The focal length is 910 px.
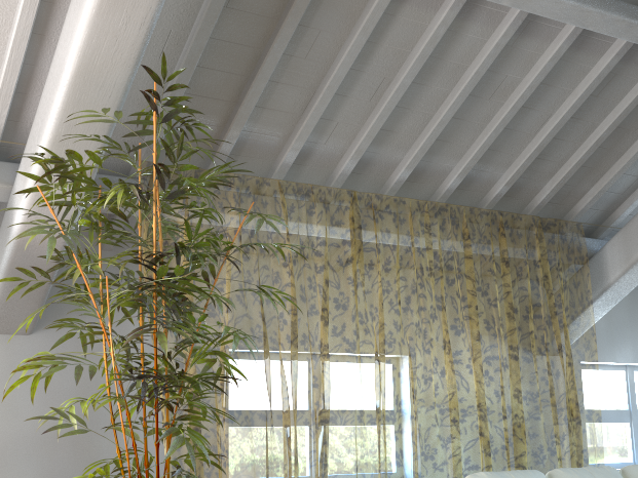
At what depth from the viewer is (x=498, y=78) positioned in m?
5.64

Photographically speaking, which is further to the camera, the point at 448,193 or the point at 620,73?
the point at 448,193

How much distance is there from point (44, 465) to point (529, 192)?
12.5 ft

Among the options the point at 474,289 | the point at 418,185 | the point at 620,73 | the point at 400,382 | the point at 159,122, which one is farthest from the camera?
the point at 474,289

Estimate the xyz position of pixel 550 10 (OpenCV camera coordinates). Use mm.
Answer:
(1254, -1238, 4924)

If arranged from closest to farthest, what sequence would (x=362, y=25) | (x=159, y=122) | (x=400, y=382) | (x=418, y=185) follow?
(x=159, y=122), (x=362, y=25), (x=418, y=185), (x=400, y=382)

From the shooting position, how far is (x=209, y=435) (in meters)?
10.5

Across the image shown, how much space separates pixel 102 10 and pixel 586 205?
14.0 feet

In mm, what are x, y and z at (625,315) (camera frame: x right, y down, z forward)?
(2792, 698, 8205)

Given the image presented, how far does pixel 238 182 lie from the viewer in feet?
36.3

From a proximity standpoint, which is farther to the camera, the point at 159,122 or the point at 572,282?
the point at 572,282

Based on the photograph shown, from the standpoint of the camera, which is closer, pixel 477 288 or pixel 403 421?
pixel 403 421

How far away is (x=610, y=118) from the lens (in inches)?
243

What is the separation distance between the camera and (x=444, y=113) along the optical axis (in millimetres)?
5690

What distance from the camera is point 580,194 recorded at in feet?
22.6

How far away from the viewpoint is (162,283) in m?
3.59

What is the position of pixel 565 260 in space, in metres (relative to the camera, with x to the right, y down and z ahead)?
(3.15, 0.27, 11.54)

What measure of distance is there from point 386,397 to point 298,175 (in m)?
5.42

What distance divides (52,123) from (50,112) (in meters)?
0.06

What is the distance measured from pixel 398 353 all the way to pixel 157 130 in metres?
7.00

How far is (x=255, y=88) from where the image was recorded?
5149mm

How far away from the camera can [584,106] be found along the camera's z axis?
6051 millimetres

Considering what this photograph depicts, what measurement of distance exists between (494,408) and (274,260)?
10.6 ft
